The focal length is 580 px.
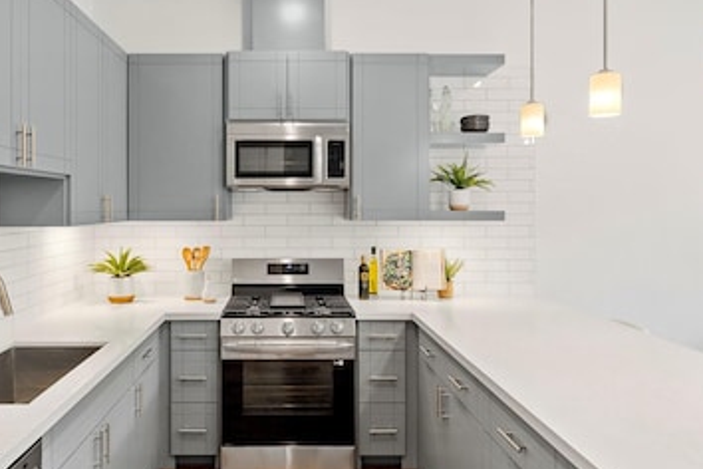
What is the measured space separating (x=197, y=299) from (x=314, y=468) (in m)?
1.18

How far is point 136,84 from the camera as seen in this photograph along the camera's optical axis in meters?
3.31

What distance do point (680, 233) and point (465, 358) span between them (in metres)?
2.36

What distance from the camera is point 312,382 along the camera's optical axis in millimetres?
3142

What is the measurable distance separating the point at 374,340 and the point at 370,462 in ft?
2.27

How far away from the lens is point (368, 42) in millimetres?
3656

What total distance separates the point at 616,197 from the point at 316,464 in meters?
2.48

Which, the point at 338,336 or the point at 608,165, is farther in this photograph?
the point at 608,165

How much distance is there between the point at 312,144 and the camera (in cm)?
335

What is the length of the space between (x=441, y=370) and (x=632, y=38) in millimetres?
2581

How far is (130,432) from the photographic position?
8.18ft

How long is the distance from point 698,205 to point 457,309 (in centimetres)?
180

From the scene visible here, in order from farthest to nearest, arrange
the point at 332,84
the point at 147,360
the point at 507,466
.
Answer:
the point at 332,84 → the point at 147,360 → the point at 507,466

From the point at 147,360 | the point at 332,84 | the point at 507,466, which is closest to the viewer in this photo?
the point at 507,466

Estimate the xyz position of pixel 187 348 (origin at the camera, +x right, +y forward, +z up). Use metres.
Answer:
(-0.92, 3.13, -0.63)

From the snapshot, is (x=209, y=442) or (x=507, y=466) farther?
(x=209, y=442)

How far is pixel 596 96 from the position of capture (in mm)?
2322

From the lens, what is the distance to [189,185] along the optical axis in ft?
11.0

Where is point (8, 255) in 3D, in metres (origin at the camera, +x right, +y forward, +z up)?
(-1.58, 2.50, -0.10)

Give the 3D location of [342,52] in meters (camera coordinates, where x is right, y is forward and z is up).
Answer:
(-0.07, 3.39, 1.09)

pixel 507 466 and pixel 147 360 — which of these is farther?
pixel 147 360

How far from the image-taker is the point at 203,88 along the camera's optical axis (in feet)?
11.0

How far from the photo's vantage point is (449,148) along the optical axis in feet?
12.3
